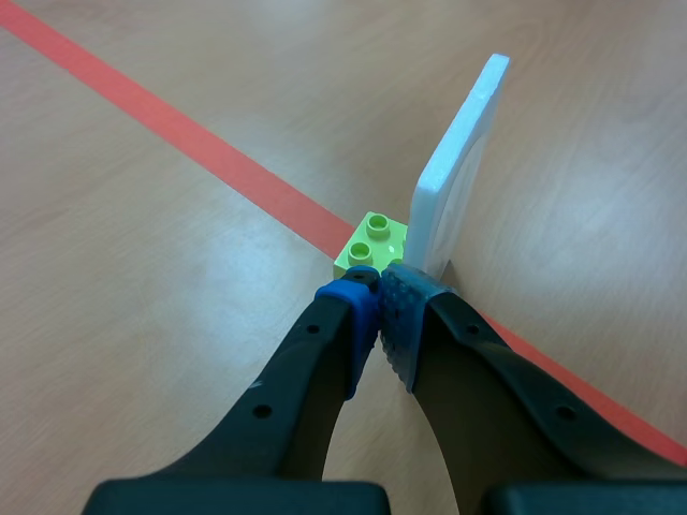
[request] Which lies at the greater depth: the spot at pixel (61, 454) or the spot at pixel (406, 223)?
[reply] From the camera's viewpoint, the farther of the spot at pixel (61, 454) and the spot at pixel (406, 223) is the spot at pixel (406, 223).
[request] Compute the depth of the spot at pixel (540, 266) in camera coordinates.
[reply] The spot at pixel (540, 266) sits 186 mm from the camera.
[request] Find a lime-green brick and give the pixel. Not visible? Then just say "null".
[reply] (370, 241)
